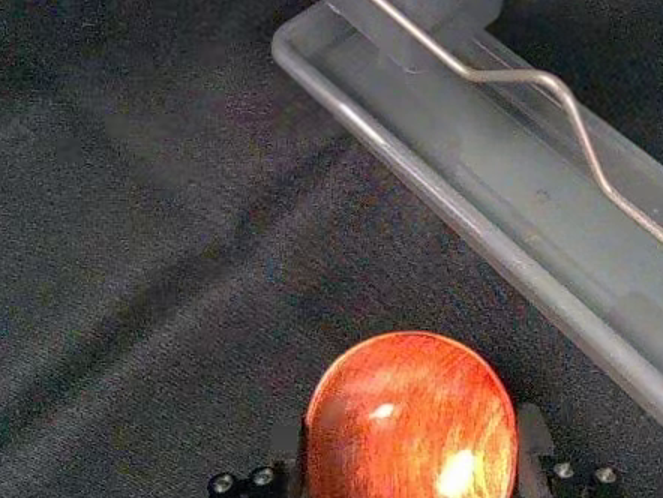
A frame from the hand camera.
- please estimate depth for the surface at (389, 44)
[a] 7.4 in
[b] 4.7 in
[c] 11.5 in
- [a]
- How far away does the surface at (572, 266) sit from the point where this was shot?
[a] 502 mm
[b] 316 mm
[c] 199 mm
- [c]
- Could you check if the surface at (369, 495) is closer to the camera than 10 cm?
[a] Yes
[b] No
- [b]
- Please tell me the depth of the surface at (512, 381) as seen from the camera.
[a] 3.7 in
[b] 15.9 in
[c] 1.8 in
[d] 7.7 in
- [d]
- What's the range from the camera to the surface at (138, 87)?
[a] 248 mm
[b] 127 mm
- [a]
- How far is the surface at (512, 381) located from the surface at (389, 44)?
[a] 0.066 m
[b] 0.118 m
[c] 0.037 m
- [b]
